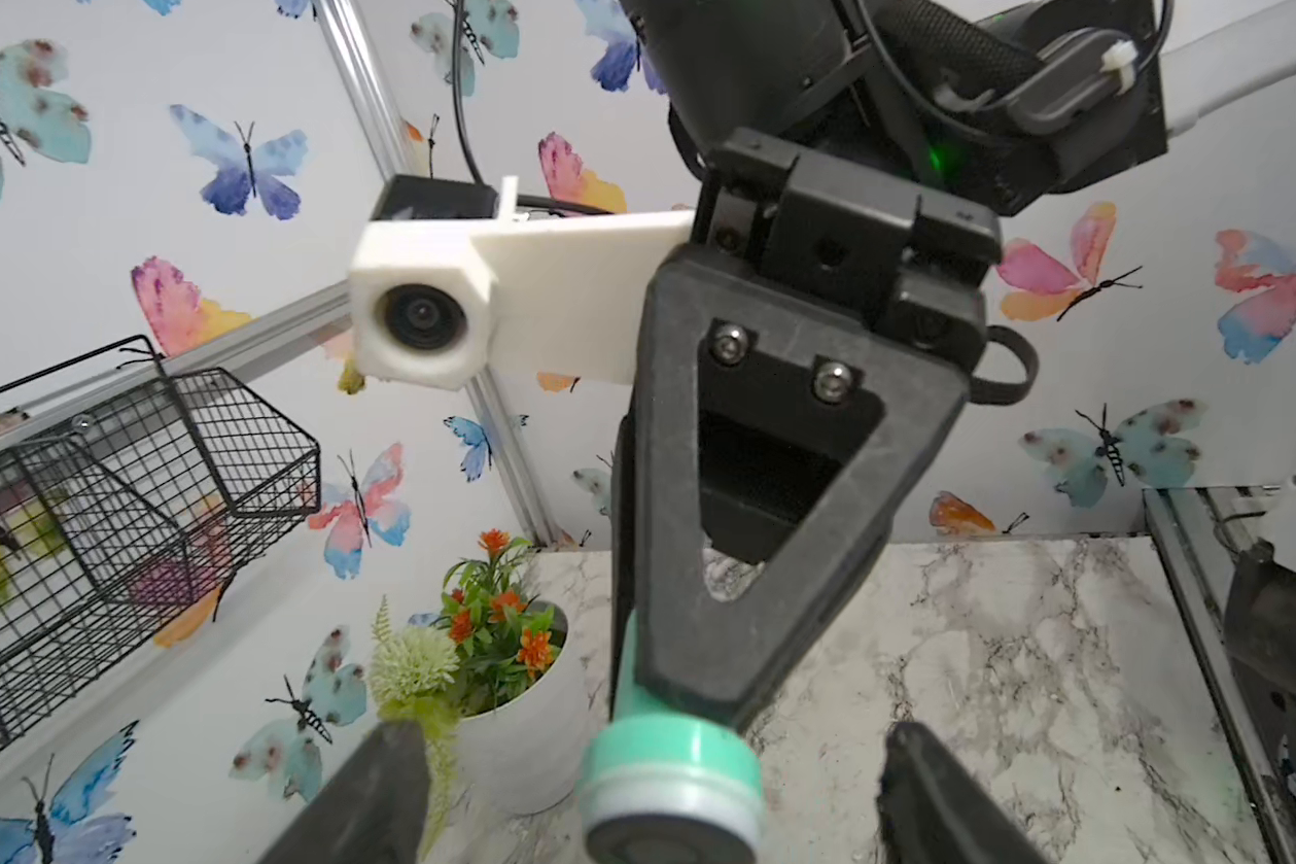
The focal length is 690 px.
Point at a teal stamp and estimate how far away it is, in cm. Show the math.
Location: (670, 794)
Opposite edges: (598, 736), (761, 789)
Size in pixels = sqrt((761 - 598)**2 + (789 - 736)**2) = 171 px
Physical size ~ 2.0 cm
Depth = focal length * physical size / size in pixels = 690 * 2.0 / 171 = 8.1 cm
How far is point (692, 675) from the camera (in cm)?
8.5
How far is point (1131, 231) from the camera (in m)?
0.602
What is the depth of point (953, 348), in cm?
12.2
